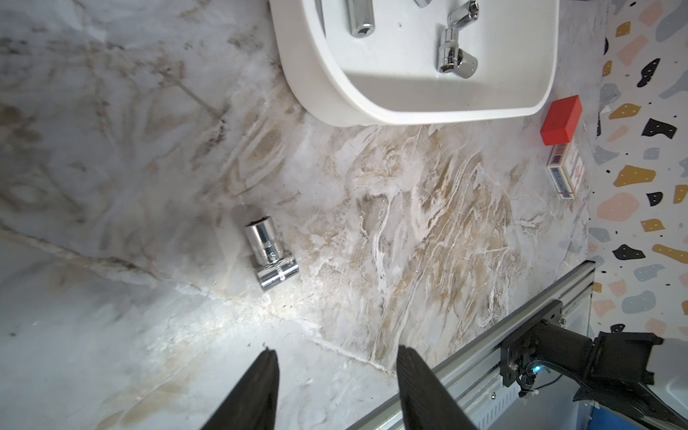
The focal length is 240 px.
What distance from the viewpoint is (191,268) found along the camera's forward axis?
5.49 inches

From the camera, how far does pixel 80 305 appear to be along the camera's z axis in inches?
4.53

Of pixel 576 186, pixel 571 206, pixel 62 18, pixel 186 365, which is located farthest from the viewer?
pixel 571 206

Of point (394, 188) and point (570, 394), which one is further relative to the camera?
point (570, 394)

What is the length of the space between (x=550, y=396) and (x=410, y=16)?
666 mm

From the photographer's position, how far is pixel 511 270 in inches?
13.86

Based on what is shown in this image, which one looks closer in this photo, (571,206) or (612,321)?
(571,206)

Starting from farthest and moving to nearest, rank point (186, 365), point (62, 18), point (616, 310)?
point (616, 310) → point (186, 365) → point (62, 18)

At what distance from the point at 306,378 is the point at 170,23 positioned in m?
0.23

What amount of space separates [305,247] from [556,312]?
489 millimetres

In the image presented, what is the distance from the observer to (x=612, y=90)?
0.51 m

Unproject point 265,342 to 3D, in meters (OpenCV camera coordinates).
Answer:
(-0.055, 0.083, 0.166)

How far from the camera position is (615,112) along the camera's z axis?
50.8 cm

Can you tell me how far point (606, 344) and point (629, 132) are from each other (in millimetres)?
417

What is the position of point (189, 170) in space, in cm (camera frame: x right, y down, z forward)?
(-8.7, -2.3, 13.6)

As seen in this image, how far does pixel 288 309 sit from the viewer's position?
17.3 centimetres

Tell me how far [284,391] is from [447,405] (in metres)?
0.15

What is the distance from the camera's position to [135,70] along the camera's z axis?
0.12 m

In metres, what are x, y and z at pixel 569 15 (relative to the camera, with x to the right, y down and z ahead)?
(0.333, -0.275, 0.377)

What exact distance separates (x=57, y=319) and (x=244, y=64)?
15.6cm

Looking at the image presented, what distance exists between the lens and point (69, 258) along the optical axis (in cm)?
11.2

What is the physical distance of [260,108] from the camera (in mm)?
154

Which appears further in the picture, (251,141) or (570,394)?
(570,394)
